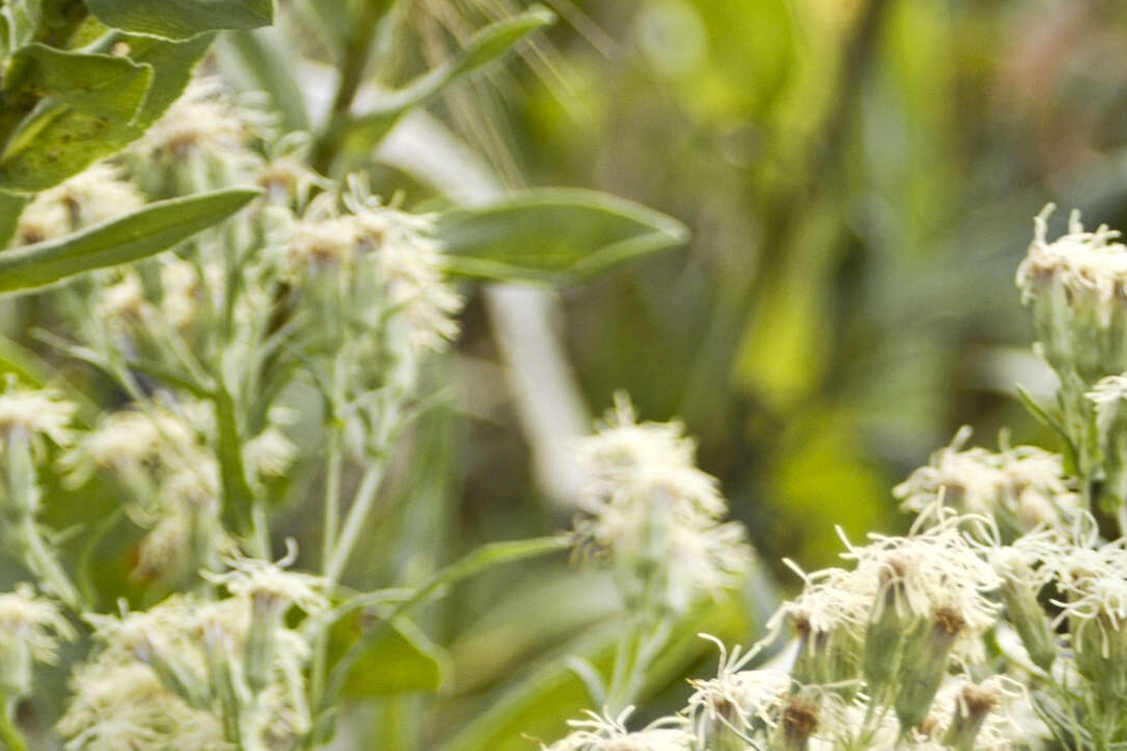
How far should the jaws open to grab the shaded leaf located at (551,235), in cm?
0.9cm
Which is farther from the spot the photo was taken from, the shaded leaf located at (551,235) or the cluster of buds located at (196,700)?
The shaded leaf
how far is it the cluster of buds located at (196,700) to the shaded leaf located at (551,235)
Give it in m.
0.076m
